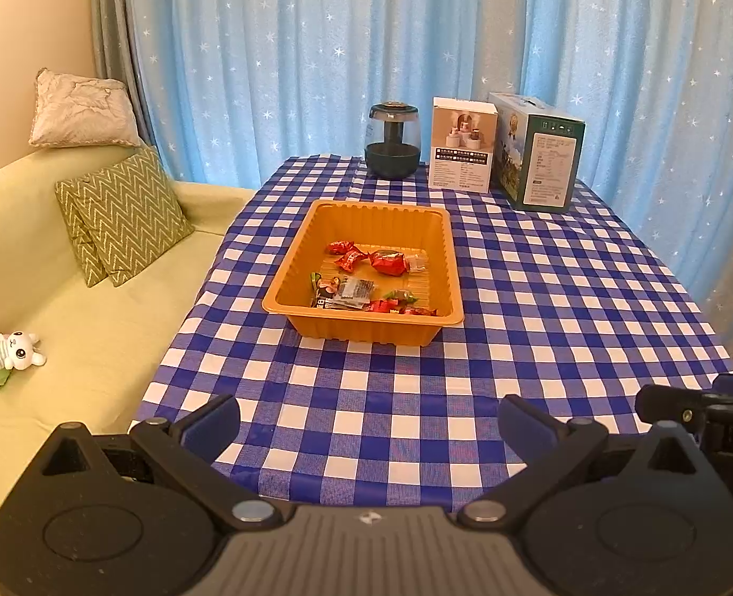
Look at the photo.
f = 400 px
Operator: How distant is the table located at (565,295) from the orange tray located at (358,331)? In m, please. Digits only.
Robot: 0.321
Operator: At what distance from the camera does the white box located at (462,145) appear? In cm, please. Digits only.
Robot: 75.7
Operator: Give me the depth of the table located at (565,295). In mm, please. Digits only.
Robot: 535
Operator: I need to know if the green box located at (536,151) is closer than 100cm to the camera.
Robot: Yes.
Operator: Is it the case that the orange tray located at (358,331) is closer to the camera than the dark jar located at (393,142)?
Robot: Yes.
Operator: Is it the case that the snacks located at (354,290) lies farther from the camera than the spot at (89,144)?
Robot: No.
